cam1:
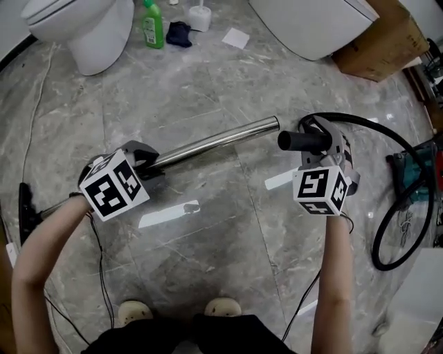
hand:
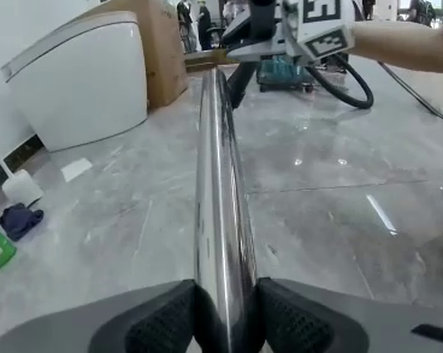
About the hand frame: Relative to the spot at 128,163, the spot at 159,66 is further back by 381 millimeters.
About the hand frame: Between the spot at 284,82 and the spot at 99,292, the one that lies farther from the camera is the spot at 284,82.
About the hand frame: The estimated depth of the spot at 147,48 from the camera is 827 millimeters.
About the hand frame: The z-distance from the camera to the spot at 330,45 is 205 millimeters.
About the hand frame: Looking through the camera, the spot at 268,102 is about 868 millimeters away.
